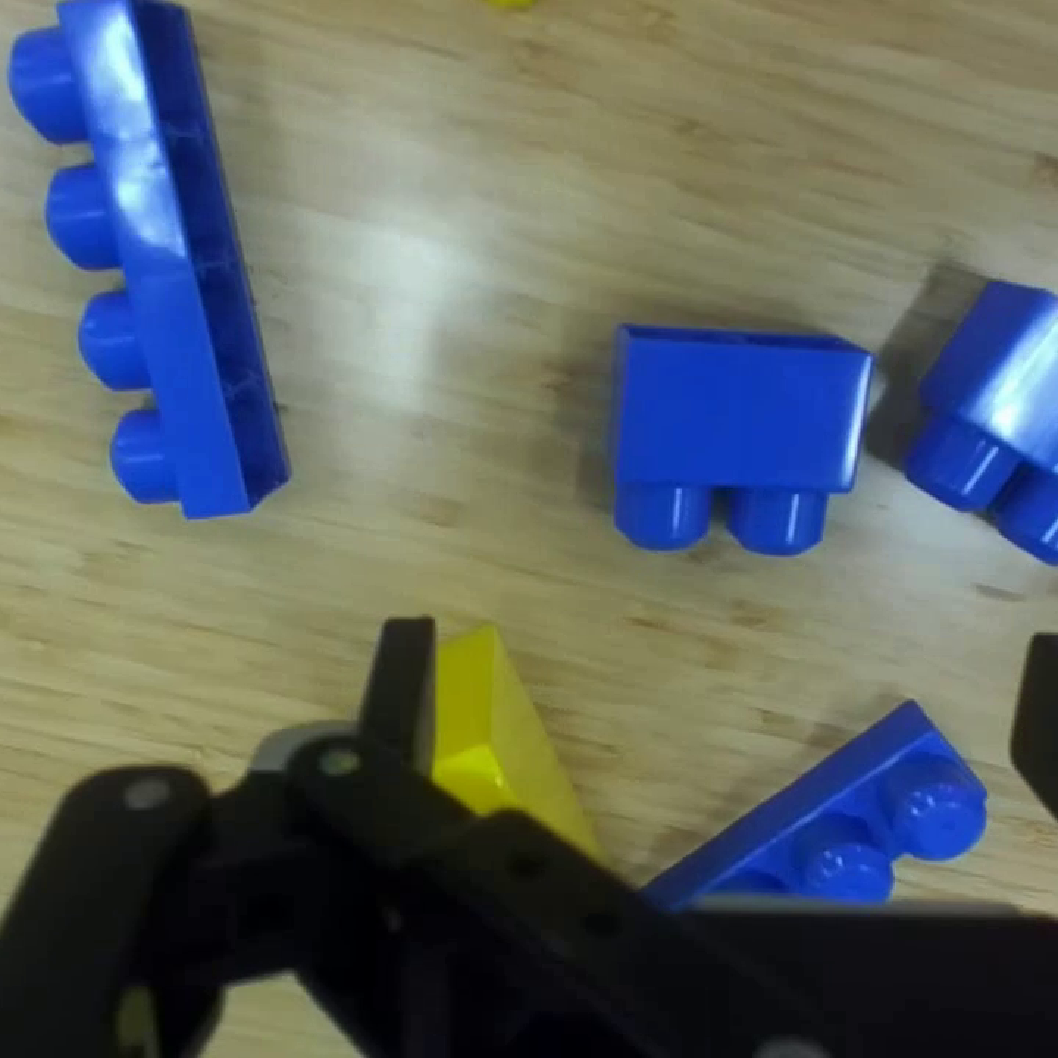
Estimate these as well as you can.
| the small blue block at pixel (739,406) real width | 6.2 cm |
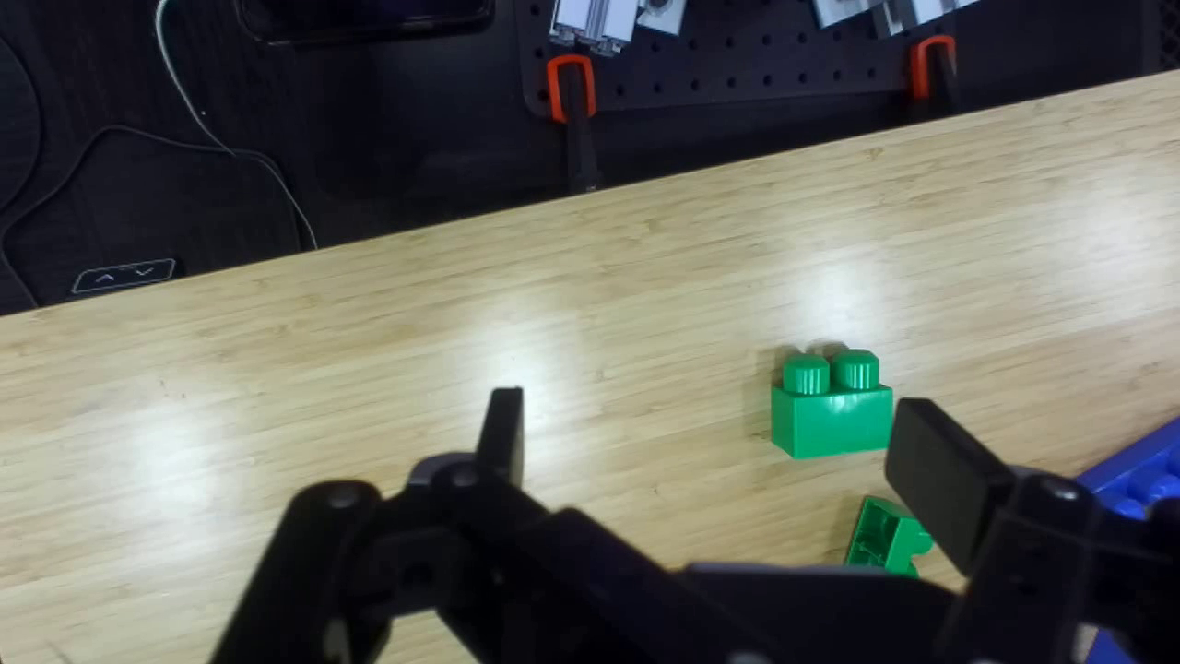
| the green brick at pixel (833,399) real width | 7.1 cm |
